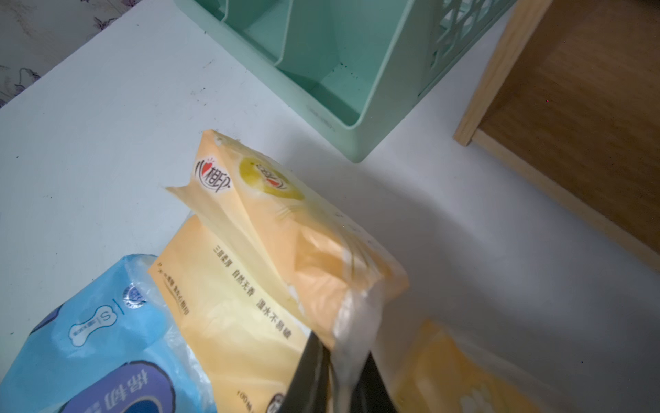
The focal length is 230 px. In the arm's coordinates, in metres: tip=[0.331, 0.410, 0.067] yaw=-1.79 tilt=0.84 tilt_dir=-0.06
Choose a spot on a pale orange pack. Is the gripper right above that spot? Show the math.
Pale orange pack: at (272, 229)
Where the gripper would land: (347, 325)
Gap right in the image ≈ -0.019 m
Gap up in the image ≈ 0.037 m
Image right, in the arm's axes = (cos(yaw), sin(yaw)) = (cos(-1.79), sin(-1.79)) = (-0.217, -0.976)
Image up, in the arm's axes = (-sin(yaw), cos(yaw)) = (0.976, -0.217)
Move = gap right · image right + gap up · image up = -0.019 · (-0.217, -0.976) + 0.037 · (0.976, -0.217) = (0.040, 0.011) m
Target = tip + move = (0.331, 0.410) + (0.040, 0.011) = (0.371, 0.421) m
Distance to move = √(0.040² + 0.011²) = 0.041 m
Lined up (within 0.02 m)? 0.041 ≥ 0.02, so no
